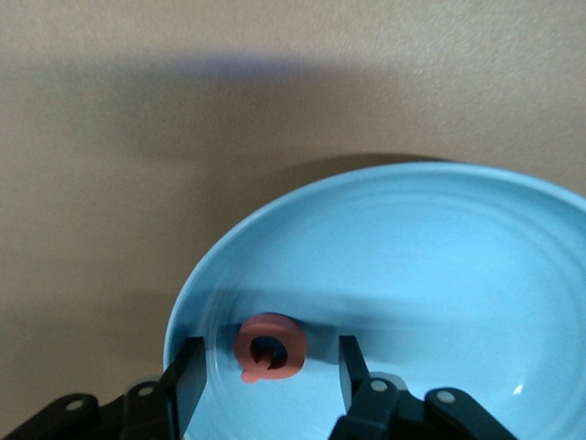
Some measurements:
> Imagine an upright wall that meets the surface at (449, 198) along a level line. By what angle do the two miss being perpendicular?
25 deg
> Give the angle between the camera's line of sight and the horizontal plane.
68 deg
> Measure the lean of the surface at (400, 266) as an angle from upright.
89 deg
